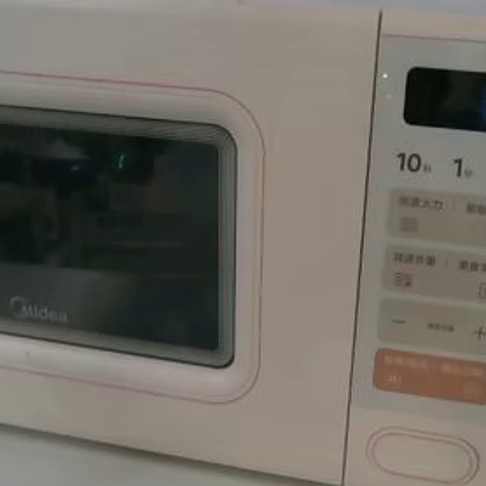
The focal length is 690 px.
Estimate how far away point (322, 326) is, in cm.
34.2
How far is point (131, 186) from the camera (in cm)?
34.0
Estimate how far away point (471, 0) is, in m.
0.581
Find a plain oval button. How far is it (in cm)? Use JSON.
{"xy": [420, 453], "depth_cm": 35.6}
